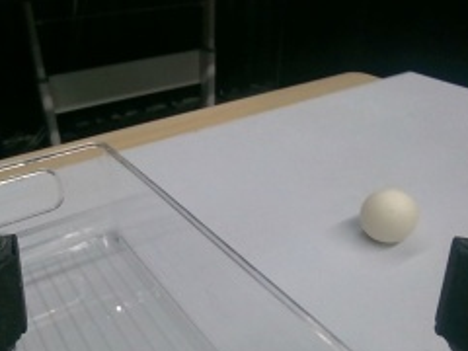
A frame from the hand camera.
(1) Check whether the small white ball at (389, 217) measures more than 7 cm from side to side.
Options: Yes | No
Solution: No
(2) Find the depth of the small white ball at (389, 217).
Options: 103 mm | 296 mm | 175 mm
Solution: 296 mm
